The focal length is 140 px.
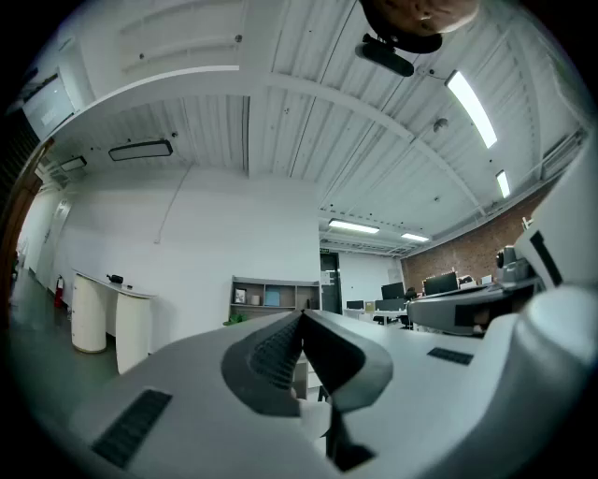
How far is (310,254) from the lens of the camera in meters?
1.667

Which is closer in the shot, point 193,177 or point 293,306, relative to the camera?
point 293,306

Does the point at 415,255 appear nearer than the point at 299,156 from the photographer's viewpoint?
No

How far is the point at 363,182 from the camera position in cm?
213.4

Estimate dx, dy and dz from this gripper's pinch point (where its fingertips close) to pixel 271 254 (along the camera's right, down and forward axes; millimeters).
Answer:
(-311, 99, 1428)

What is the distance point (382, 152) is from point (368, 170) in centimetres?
35.1

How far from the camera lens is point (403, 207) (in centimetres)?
260.1

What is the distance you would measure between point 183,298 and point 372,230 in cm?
320.9

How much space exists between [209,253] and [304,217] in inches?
47.96

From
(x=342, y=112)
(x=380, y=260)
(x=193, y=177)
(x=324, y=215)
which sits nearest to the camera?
(x=342, y=112)

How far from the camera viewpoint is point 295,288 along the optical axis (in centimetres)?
134.8

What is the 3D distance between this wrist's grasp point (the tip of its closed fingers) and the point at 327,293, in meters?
4.503

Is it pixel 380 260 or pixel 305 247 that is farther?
pixel 380 260

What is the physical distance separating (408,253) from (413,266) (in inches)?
21.09

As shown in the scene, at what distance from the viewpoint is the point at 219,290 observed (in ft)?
4.092

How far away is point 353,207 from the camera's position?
275.0 centimetres

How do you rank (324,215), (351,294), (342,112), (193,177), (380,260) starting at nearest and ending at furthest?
(342,112) < (193,177) < (324,215) < (351,294) < (380,260)

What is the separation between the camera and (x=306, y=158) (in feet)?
5.901

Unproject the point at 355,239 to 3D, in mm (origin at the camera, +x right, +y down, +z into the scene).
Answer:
(1591, -36, 3774)

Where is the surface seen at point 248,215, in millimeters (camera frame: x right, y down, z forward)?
(-616, -301, 1639)

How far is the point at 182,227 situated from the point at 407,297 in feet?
13.983

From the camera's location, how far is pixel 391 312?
2381mm

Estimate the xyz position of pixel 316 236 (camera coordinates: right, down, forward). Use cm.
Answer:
(22.5, -5.3, 178.5)

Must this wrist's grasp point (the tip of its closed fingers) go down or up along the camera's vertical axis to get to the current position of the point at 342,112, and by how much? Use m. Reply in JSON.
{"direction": "up", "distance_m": 1.455}

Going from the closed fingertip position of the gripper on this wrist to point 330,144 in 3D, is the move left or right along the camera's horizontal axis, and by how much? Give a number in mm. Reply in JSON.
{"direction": "right", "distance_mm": 398}

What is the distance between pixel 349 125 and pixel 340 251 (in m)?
3.825

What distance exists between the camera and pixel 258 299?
1238 millimetres
